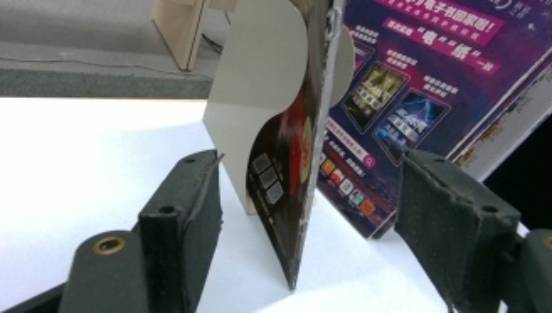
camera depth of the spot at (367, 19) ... 36.3 centimetres.
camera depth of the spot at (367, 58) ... 36.5 centimetres.
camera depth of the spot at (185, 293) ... 7.5 centimetres.
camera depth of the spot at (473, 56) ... 30.7 centimetres.
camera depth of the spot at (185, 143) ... 37.4 centimetres.
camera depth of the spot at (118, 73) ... 159.0 centimetres.
